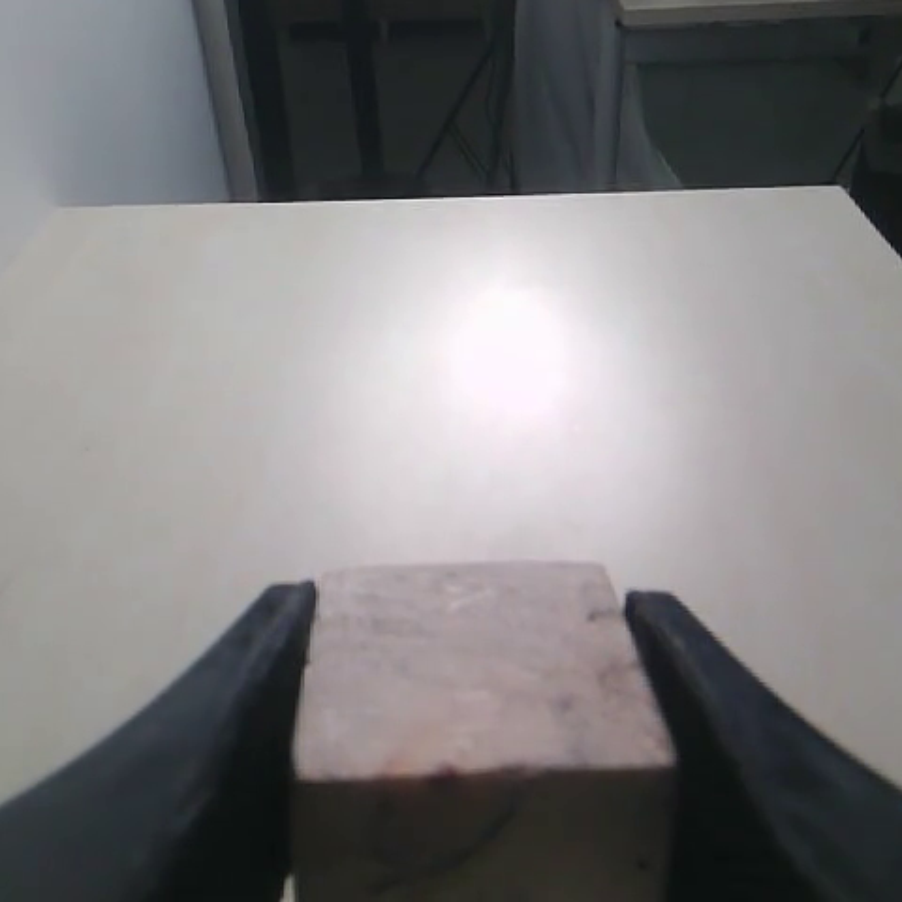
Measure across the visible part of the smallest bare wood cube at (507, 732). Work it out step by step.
Physical size ≈ 3.5 cm
Edges: (297, 732), (666, 732)
Size in the image = 666 - 297 = 369 px
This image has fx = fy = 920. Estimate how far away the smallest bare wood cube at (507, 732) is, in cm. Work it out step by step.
Distance = focal length · physical size / size in the image = 920 · 3.5 / 369 = 8.7 cm
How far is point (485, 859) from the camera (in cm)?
8.4
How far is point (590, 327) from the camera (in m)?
0.638
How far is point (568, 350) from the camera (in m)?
0.614
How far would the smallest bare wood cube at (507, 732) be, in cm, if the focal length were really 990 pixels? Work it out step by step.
Distance = focal length · physical size / size in the image = 990 · 3.5 / 369 = 9.4 cm
